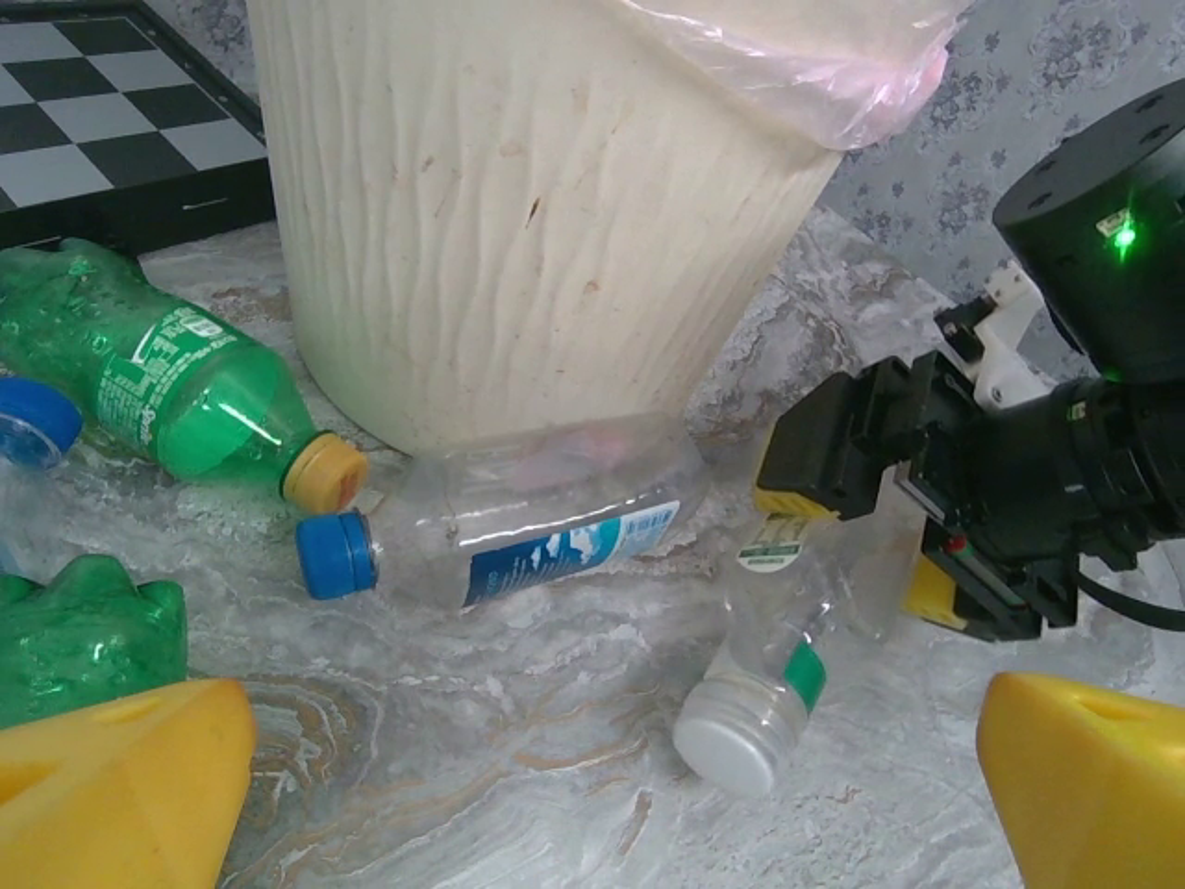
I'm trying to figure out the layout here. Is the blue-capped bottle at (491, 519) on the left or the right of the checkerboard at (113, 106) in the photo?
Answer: right
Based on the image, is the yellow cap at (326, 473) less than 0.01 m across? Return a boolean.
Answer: false
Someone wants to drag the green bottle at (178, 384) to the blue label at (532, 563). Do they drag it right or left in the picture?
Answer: right
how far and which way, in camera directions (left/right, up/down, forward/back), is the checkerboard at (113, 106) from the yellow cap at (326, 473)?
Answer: left 0.153 m; up 0.189 m; forward 0.105 m
